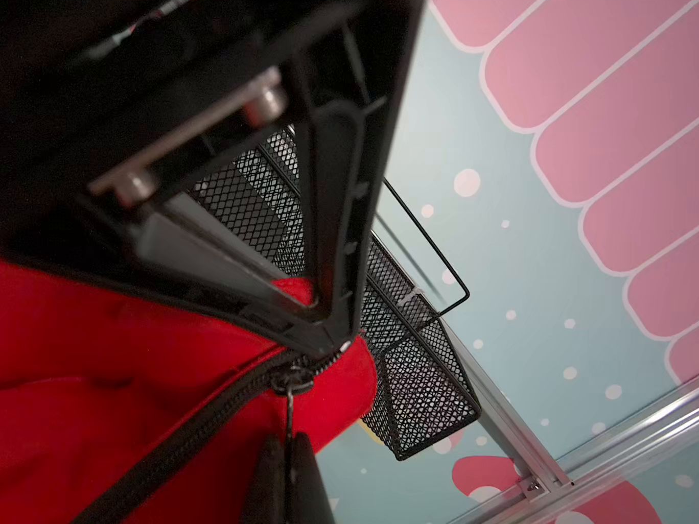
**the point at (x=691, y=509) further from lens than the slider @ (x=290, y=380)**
yes

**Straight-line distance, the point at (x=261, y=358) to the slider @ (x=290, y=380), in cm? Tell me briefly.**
The point at (x=261, y=358) and the slider @ (x=290, y=380) are 1.1 cm apart.

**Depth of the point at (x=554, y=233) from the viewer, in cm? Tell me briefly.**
In this image, the depth of the point at (x=554, y=233) is roughly 47.3 cm.

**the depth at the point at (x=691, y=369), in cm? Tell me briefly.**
The camera is separated from the point at (x=691, y=369) by 53.7 cm.

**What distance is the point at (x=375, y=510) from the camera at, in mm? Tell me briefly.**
The camera sees the point at (x=375, y=510) at a depth of 552 mm.

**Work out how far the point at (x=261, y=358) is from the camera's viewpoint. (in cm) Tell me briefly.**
The distance from the camera to the point at (x=261, y=358) is 10.0 cm.

